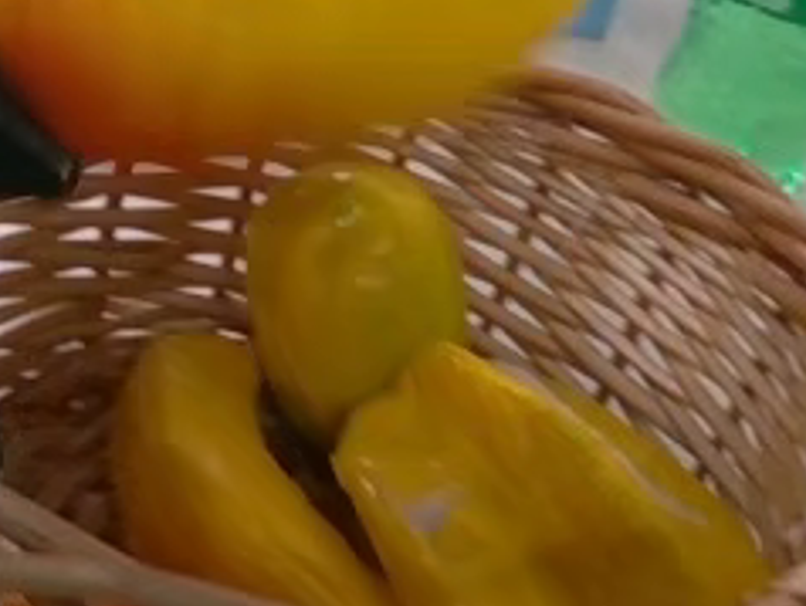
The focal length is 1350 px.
(1) Shove the lemon at (350,286) toward the banana at (225,485): does it go left or right in this picture?
Solution: Left.
(2) Shifting my gaze from the banana at (225,485) to the lemon at (350,286) in this shot, do my eyes move left or right?
Solution: Right.
(3) Treating the picture as a map oriented with south at the top, which is further south: the banana at (225,485) or the lemon at (350,286)?
Solution: The lemon.
